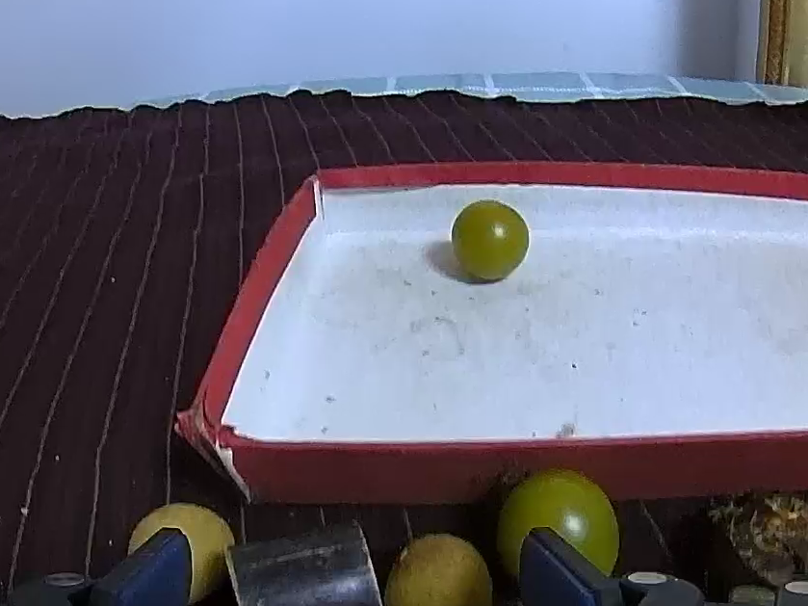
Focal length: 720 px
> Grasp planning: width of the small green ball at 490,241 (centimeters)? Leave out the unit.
3.3
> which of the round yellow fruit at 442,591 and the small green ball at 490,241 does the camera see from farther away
small green ball
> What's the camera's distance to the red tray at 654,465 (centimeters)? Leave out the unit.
18.4
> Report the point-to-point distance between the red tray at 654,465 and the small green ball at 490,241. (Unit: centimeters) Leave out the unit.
13.9
